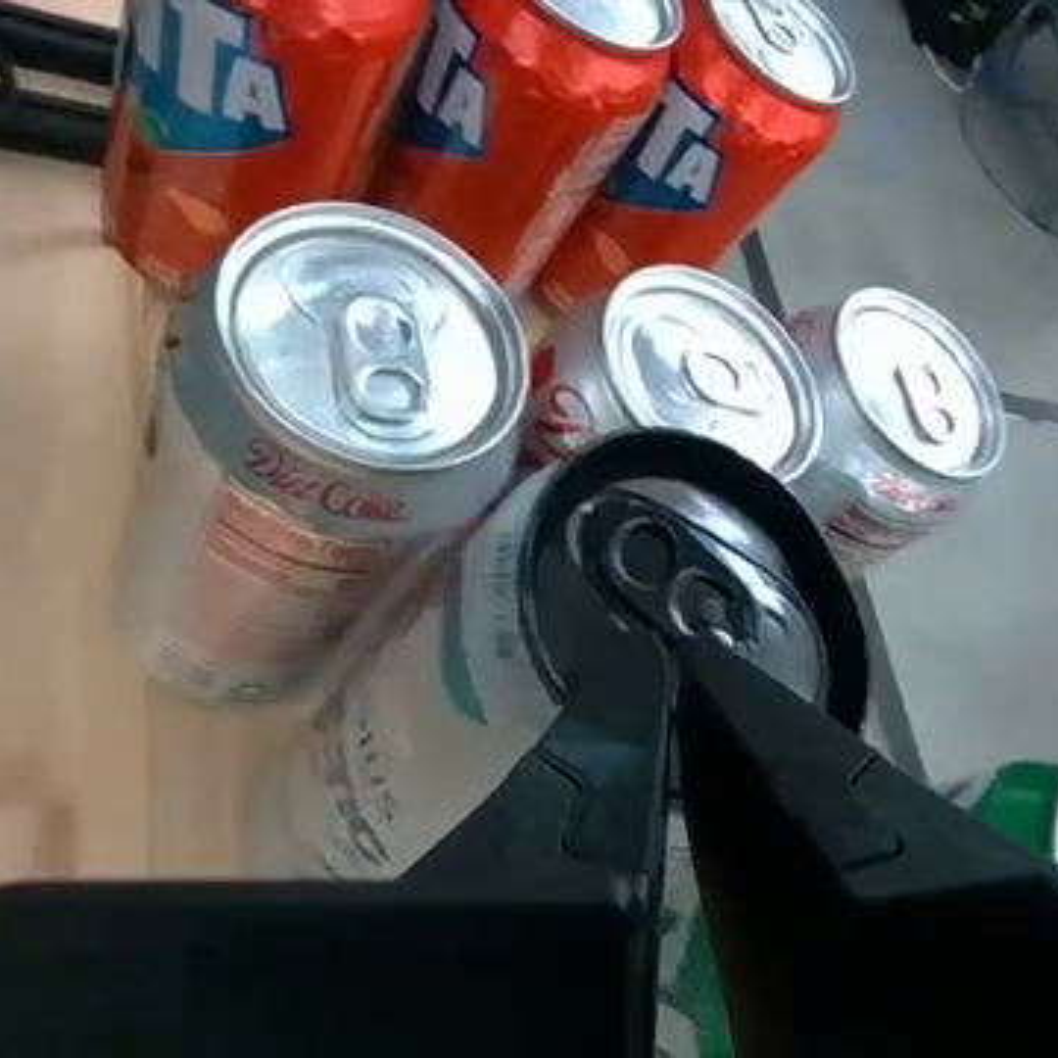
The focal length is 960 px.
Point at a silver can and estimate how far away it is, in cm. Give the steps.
Location: (903, 377)
Edge pixels: (820, 309), (944, 519)
Apparent span = sqrt((944 - 820)^2 + (519 - 309)^2) = 244 px
True span: about 5.9 cm
Distance = focal length * true span / apparent span = 960 * 5.9 / 244 = 23.2 cm
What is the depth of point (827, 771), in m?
0.072
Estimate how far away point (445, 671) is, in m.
0.133
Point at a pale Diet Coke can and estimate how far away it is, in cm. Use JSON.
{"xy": [668, 354], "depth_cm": 19.5}
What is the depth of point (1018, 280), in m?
2.586
